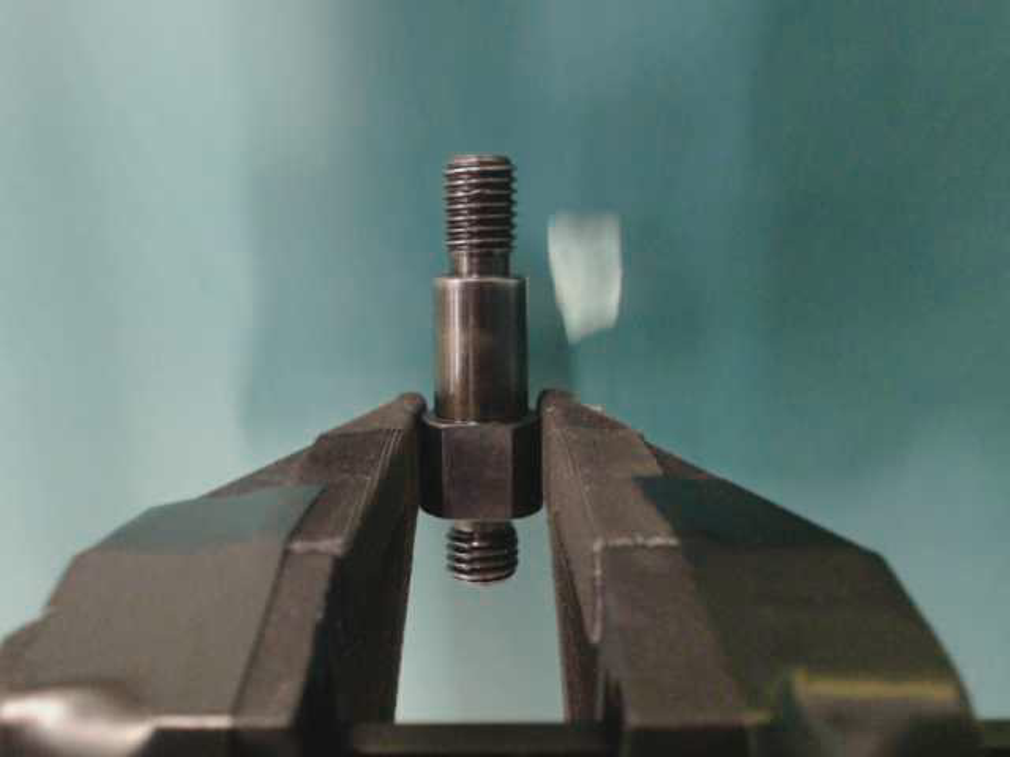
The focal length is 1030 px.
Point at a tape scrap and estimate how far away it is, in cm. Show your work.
Location: (586, 272)
Opposite edges: (582, 215), (590, 334)
Size in pixels = √((590 − 582)² + (334 − 215)²) = 119 px
Real size ≈ 2.1 cm
Depth = focal length × real size / size in pixels = 1030 × 2.1 / 119 = 18.2 cm
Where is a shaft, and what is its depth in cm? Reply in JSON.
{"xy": [482, 339], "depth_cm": 15.4}
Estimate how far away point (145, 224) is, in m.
0.18
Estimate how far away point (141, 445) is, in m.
0.19
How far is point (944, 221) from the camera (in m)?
0.17
